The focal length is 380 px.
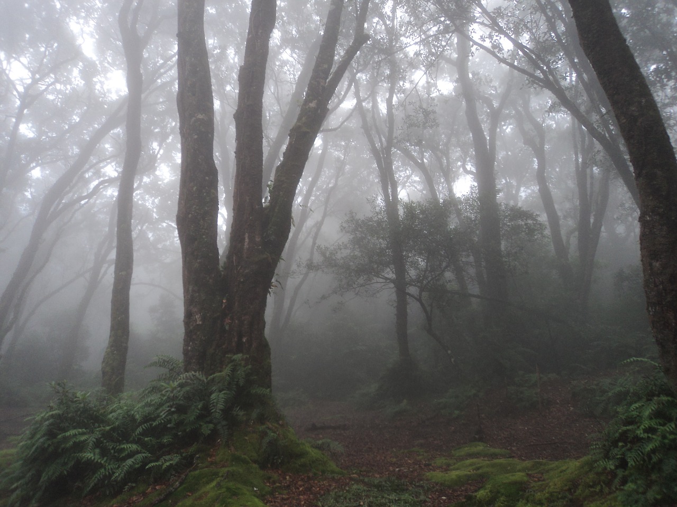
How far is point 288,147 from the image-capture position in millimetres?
6668

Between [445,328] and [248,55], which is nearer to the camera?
[248,55]

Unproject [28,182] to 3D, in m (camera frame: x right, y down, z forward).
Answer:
(-25.51, -5.86, 31.31)

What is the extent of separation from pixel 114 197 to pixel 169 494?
34874mm

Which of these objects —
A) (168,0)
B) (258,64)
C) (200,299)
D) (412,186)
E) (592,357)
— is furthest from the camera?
(412,186)

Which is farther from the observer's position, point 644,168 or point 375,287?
point 375,287

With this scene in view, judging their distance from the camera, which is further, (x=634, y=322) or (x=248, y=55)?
(x=634, y=322)

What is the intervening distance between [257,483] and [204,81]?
6557 millimetres

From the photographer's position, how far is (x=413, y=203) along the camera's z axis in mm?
13727

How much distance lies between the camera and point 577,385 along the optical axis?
10.9 metres

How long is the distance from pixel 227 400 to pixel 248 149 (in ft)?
13.0

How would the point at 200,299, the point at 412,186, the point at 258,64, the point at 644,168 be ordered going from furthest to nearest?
the point at 412,186 > the point at 258,64 > the point at 200,299 > the point at 644,168

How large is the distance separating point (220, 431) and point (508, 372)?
11316 mm

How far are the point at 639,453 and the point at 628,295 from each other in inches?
731

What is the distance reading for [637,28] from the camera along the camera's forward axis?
1619 cm

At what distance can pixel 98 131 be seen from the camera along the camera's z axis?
19109mm

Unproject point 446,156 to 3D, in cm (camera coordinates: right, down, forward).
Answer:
(635, -576, 2242)

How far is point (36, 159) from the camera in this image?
79.0ft

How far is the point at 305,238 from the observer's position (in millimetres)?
27078

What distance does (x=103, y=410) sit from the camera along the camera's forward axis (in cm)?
481

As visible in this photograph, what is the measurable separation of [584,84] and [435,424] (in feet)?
44.9

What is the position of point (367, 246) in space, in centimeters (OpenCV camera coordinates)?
(112, -27, 1456)

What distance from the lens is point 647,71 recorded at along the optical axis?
16422mm
